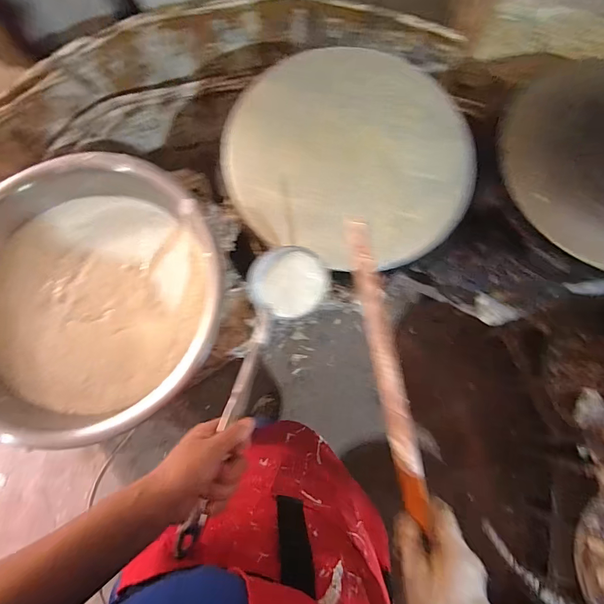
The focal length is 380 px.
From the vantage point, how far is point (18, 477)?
1346 millimetres

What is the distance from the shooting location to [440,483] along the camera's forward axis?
1.309 m

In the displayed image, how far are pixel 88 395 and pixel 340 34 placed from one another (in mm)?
915

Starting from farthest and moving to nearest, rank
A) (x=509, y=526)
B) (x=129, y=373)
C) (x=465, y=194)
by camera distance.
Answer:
(x=509, y=526) > (x=129, y=373) > (x=465, y=194)

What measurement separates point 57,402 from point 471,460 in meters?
1.284

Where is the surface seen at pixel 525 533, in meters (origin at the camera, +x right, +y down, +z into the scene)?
(0.748, 0.775, 1.277)

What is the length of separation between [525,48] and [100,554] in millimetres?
1042

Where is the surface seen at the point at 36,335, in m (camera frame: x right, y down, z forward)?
(-0.501, 0.063, 0.722)

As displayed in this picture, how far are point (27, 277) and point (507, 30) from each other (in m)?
1.054

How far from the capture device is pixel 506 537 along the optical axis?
1.335 metres

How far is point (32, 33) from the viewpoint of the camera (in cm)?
130.4

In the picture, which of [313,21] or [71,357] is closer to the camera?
[71,357]

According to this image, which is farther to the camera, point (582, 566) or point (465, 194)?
point (582, 566)

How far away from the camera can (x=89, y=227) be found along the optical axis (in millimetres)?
765

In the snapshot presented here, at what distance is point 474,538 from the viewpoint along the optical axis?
4.249ft

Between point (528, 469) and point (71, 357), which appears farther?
point (528, 469)

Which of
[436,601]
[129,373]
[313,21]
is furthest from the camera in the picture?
[313,21]

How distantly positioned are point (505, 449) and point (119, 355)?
1.342 metres

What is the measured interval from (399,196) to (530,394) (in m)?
1.026

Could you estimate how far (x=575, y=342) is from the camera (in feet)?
3.037

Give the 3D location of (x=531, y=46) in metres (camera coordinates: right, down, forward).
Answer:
(0.457, -0.509, 0.762)

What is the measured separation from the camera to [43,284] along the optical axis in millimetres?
733

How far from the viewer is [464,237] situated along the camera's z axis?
80.6 cm
